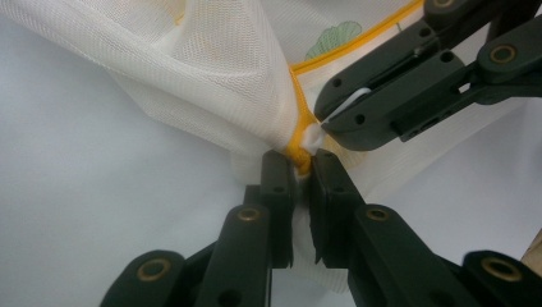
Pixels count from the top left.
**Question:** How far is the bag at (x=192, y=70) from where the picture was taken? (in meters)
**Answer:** 0.089

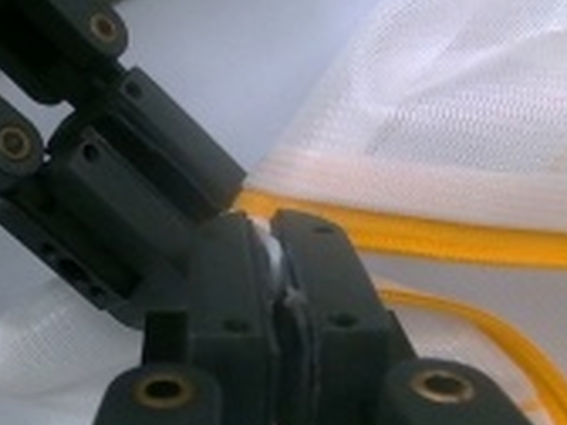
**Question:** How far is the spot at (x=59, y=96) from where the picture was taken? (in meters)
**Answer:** 0.104

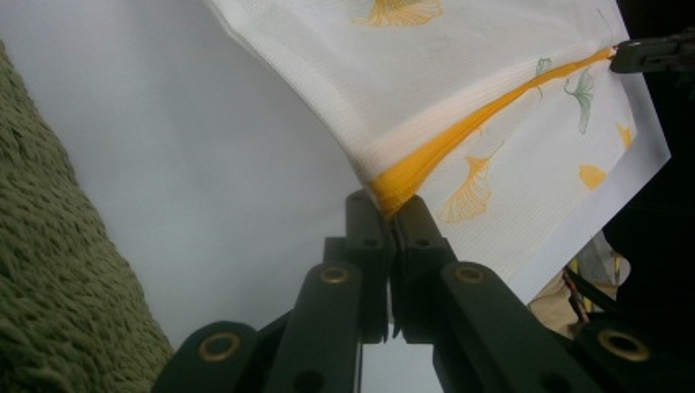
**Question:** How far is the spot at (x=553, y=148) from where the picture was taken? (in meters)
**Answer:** 0.292

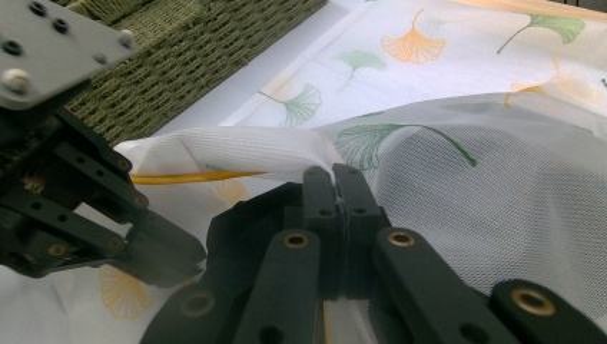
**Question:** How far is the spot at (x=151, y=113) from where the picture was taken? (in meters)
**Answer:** 0.300

